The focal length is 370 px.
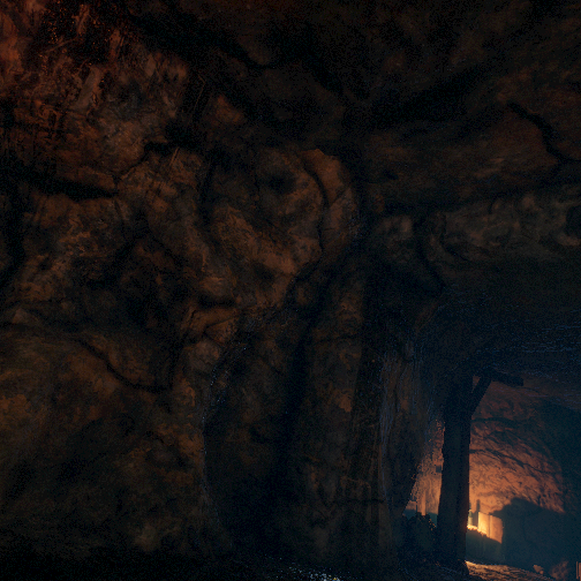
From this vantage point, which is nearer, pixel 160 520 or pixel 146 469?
pixel 160 520

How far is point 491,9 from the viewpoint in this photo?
3.23m

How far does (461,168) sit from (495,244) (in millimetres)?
1312

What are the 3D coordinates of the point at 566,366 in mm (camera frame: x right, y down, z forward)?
(6299, 1715, 9044)

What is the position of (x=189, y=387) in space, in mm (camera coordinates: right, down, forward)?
(-1215, 1158, 4372)

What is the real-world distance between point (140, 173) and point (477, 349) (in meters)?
7.60

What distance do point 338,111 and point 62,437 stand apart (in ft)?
15.4

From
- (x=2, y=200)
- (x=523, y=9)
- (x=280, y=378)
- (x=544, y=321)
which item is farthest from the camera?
(x=544, y=321)

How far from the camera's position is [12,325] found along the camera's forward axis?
3.65 metres

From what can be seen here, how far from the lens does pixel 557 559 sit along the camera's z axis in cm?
1067

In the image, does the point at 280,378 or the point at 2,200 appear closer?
the point at 2,200

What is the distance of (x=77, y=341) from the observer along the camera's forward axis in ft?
13.6

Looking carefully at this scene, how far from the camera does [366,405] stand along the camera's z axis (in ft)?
19.0

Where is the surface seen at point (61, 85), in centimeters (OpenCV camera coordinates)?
(-231, -207, 349)

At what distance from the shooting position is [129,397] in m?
4.34

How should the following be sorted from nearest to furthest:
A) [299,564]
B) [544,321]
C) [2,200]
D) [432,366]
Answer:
1. [2,200]
2. [299,564]
3. [544,321]
4. [432,366]

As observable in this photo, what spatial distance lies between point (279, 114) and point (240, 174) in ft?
3.78

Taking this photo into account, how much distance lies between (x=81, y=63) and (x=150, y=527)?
451 cm

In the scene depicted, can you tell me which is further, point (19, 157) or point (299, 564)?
point (299, 564)

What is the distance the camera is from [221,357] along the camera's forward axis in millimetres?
4998

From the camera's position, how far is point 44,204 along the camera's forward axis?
4.17 metres

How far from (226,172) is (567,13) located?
4.01 meters

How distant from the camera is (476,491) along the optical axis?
1258cm
